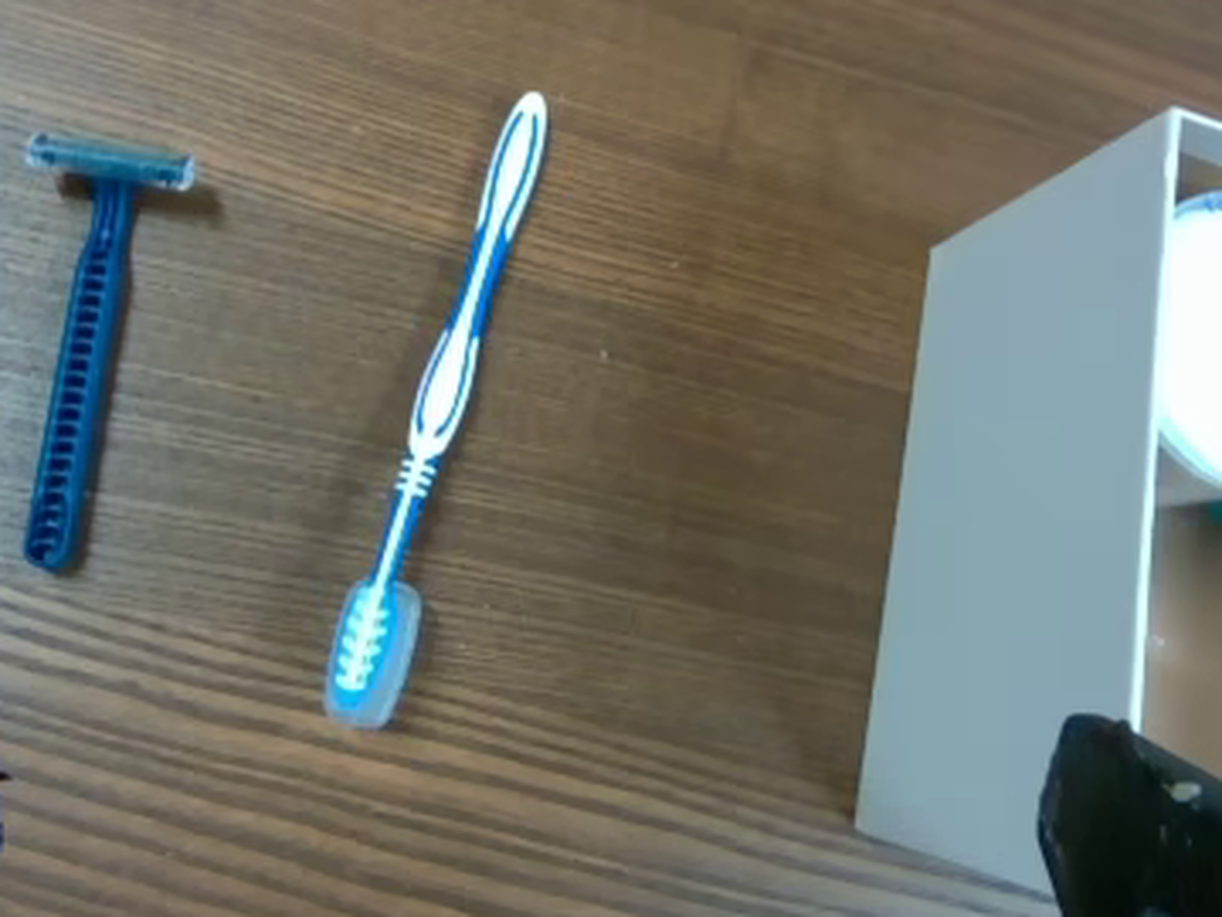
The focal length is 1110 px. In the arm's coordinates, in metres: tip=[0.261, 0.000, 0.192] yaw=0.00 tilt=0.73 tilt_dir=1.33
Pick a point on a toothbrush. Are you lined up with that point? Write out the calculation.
Toothbrush: at (378, 619)
Going straight down, the gripper lands at: (359, 697)
Gap right in the image ≈ 0.004 m
Gap up in the image ≈ 0.019 m
Image right, in the arm's axes = (cos(yaw), sin(yaw)) = (cos(0.00), sin(0.00)) = (1.000, 0.000)
Image up, in the arm's axes = (-sin(yaw), cos(yaw)) = (0.000, 1.000)
Move = gap right × image right + gap up × image up = 0.004 × (1.000, 0.000) + 0.019 × (0.000, 1.000) = (0.004, 0.019) m
Goal = tip + move = (0.261, 0.000) + (0.004, 0.019) = (0.265, 0.019) m
Distance to move = √(0.004² + 0.019²) = 0.019 m
Lined up (within 0.02 m)? 0.019 < 0.02, so yes
